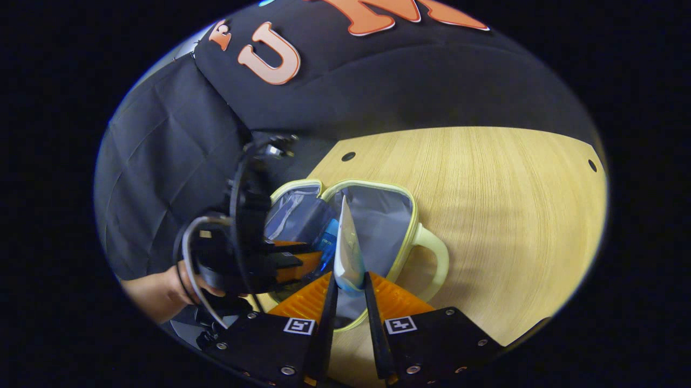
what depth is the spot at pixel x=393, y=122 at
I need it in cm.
50.0
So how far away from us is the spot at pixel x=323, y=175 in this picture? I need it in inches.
23.5
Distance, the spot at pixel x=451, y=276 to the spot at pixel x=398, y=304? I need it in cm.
17.9
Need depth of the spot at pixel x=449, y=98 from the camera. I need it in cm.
32.7
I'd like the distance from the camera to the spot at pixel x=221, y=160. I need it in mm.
638
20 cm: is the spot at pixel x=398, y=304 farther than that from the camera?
no
